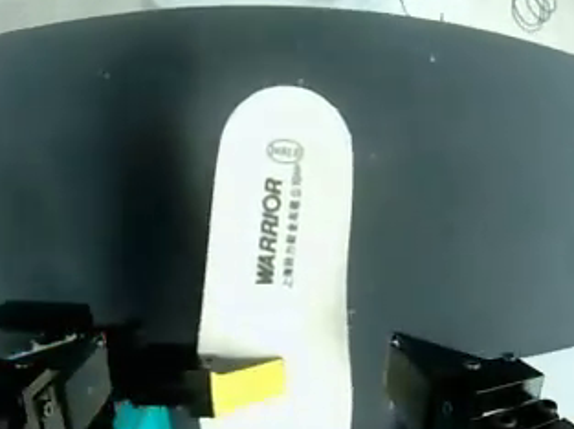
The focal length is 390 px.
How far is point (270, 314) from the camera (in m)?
0.185
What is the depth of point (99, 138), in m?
0.346
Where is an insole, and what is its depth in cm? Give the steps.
Position in the image: (281, 252)
Edges: (202, 298), (347, 298)
Span in pixels = 347 − 202 = 145 px
True span ≈ 7.1 cm
Distance = focal length × true span / span in pixels = 390 × 7.1 / 145 = 19.1 cm
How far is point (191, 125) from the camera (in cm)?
33.6
